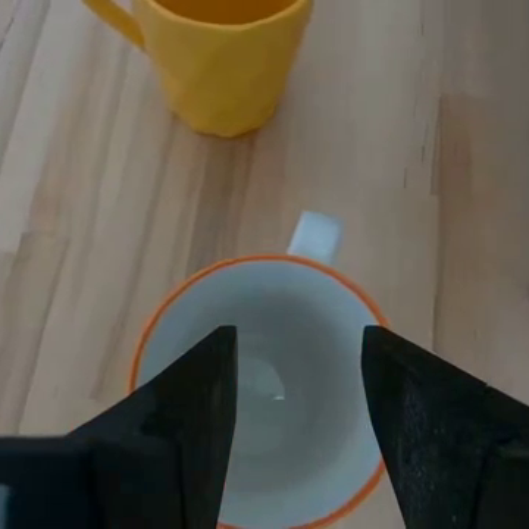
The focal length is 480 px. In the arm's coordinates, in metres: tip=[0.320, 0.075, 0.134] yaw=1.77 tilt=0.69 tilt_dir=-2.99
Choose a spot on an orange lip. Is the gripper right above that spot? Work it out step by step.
Orange lip: at (296, 259)
Where the gripper would land: (275, 402)
Gap right in the picture ≈ 0.001 m
Gap up in the picture ≈ 0.037 m
Picture right, in the arm's axes = (cos(yaw), sin(yaw)) = (cos(1.77), sin(1.77)) = (-0.198, 0.980)
Picture up, in the arm's axes = (-sin(yaw), cos(yaw)) = (-0.980, -0.198)
Move = gap right * picture right + gap up * picture up = 0.001 * (-0.198, 0.980) + 0.037 * (-0.980, -0.198) = (-0.036, -0.006) m
Target = tip + move = (0.320, 0.075) + (-0.036, -0.006) = (0.284, 0.069) m
Length of the move = sqrt((-0.036)^2 + (-0.006)^2) = 0.036 m
Lined up (within 0.02 m)? 0.036 >= 0.02, so no
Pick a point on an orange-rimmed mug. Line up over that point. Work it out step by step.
Orange-rimmed mug: at (306, 460)
Where the gripper would land: (275, 402)
Gap right in the picture ≈ 0.005 m
Gap up in the picture ≈ -0.026 m
Picture right, in the arm's axes = (cos(yaw), sin(yaw)) = (cos(1.77), sin(1.77)) = (-0.198, 0.980)
Picture up, in the arm's axes = (-sin(yaw), cos(yaw)) = (-0.980, -0.198)
Move = gap right * picture right + gap up * picture up = 0.005 * (-0.198, 0.980) + (-0.026) * (-0.980, -0.198) = (0.024, 0.010) m
Target = tip + move = (0.320, 0.075) + (0.024, 0.010) = (0.344, 0.085) m
Length of the move = sqrt(0.024^2 + 0.010^2) = 0.026 m
Lined up before moving (within 0.02 m)? 0.026 >= 0.02, so no
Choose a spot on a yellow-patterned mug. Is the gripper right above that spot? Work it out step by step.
Yellow-patterned mug: at (221, 44)
Where the gripper would land: (275, 402)
Gap right in the picture ≈ -0.027 m
Gap up in the picture ≈ 0.138 m
Picture right, in the arm's axes = (cos(yaw), sin(yaw)) = (cos(1.77), sin(1.77)) = (-0.198, 0.980)
Picture up, in the arm's axes = (-sin(yaw), cos(yaw)) = (-0.980, -0.198)
Move = gap right * picture right + gap up * picture up = -0.027 * (-0.198, 0.980) + 0.138 * (-0.980, -0.198) = (-0.130, -0.054) m
Target = tip + move = (0.320, 0.075) + (-0.130, -0.054) = (0.190, 0.021) m
Length of the move = sqrt((-0.130)^2 + (-0.054)^2) = 0.141 m
Lined up (within 0.02 m)? 0.141 >= 0.02, so no
